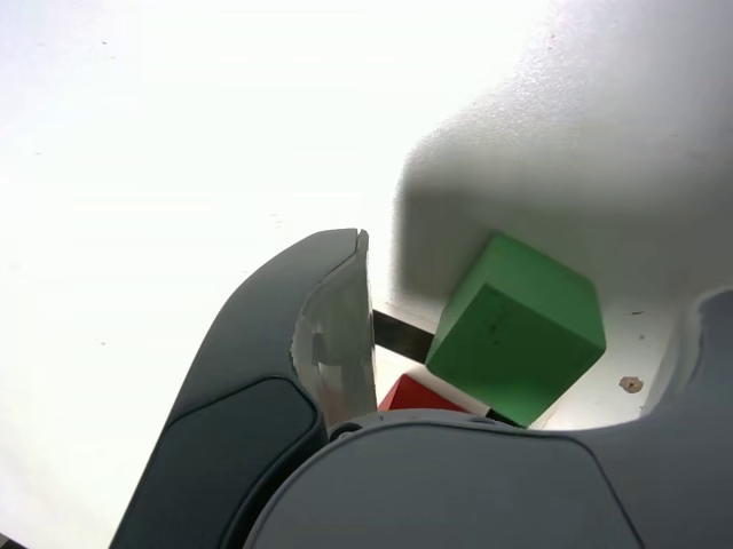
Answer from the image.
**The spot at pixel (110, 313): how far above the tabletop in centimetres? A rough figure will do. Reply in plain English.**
It's 0 cm up.

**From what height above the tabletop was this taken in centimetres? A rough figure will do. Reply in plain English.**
It's 15 cm up.

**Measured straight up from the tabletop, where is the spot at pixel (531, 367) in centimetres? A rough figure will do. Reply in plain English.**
Its height is 4 cm.

